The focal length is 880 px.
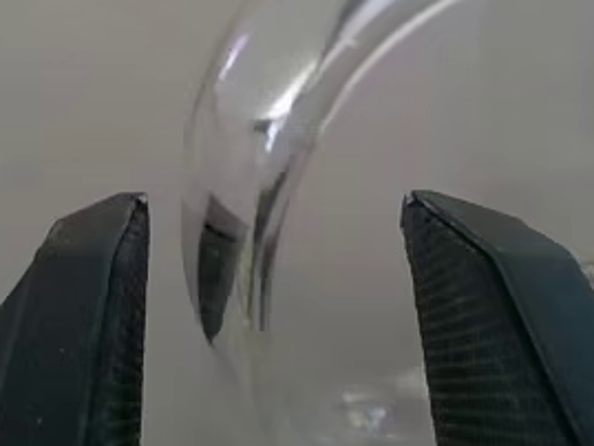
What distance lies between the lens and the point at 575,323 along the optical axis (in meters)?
0.073

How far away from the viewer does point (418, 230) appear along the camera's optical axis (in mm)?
102

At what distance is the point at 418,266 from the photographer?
10.2 cm

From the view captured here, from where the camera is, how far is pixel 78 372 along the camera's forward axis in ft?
0.213

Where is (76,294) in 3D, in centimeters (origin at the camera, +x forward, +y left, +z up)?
(7.3, 1.9, -0.6)

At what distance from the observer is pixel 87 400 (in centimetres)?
6.3

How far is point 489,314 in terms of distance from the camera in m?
0.078

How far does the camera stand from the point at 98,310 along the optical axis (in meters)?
0.071

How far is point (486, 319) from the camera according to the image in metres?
0.077

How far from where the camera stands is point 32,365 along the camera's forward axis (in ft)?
0.216
